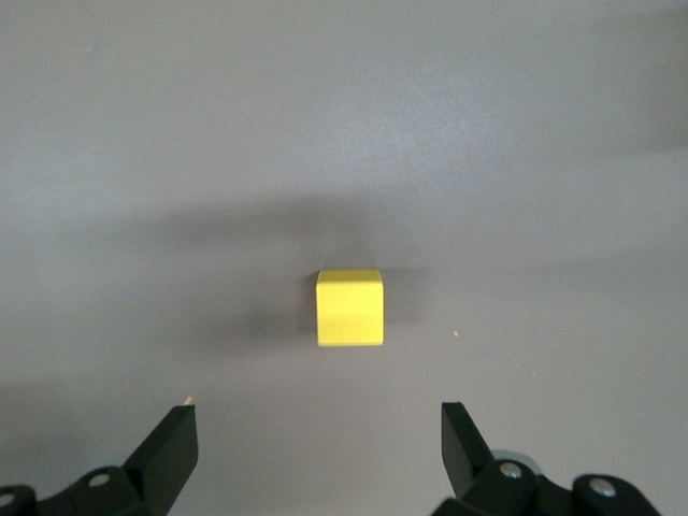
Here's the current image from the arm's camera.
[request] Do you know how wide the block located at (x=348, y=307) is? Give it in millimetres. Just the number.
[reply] 50
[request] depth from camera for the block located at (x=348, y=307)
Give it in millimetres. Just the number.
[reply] 310
